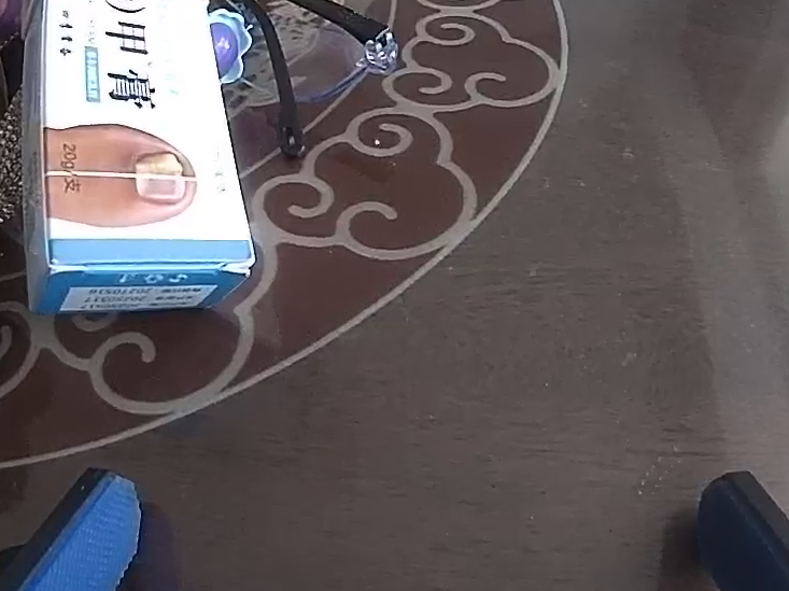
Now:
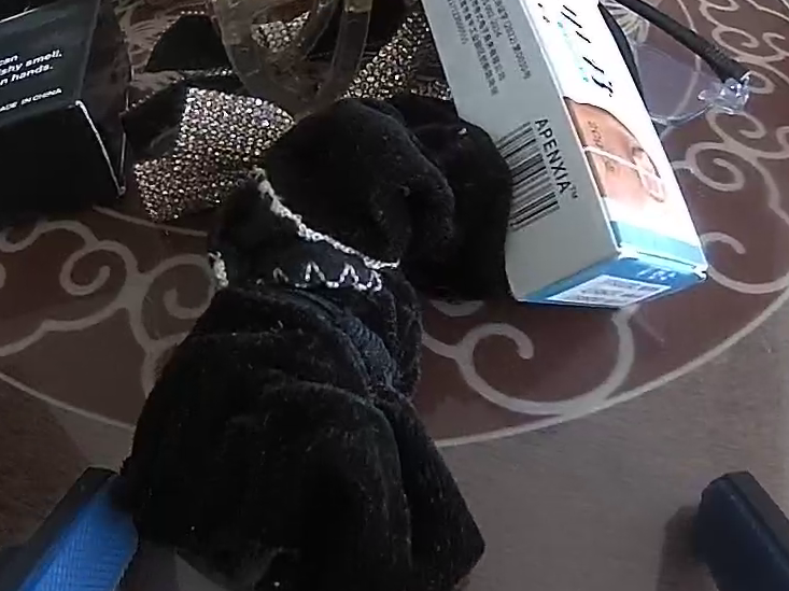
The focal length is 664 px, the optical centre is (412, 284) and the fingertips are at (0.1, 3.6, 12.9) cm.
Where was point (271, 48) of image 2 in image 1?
out of view
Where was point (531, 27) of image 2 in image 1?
[47, 64]
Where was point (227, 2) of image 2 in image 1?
out of view
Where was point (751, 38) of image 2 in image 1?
out of view
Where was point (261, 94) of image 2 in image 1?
out of view
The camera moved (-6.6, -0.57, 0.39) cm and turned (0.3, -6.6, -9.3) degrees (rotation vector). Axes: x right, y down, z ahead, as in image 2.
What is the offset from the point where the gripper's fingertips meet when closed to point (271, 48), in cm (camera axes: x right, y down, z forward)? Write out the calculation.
Same point in image 1: out of view, so can't triangulate
Depth ≈ 14.5 cm
Right of the camera ≈ -3.3 cm
Down from the camera ≈ -5.5 cm
From the fingertips = (right, down, depth) − fingertips = (-3.3, -5.5, 14.5) − (0.1, 3.6, 12.9) = (-3.4, -9.1, 1.6) cm
Is that point where the fingertips would close? no
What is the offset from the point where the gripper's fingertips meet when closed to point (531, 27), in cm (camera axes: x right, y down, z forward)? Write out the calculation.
Same point in image 1: (47, 64)
Lens distortion: too large to triangulate
Depth ≈ 11.3 cm
Right of the camera ≈ 2.2 cm
Down from the camera ≈ -4.7 cm
From the fingertips = (right, down, depth) − fingertips = (2.2, -4.7, 11.3) − (0.1, 3.6, 12.9) = (2.1, -8.3, -1.6) cm
Is that point where the fingertips would close? no
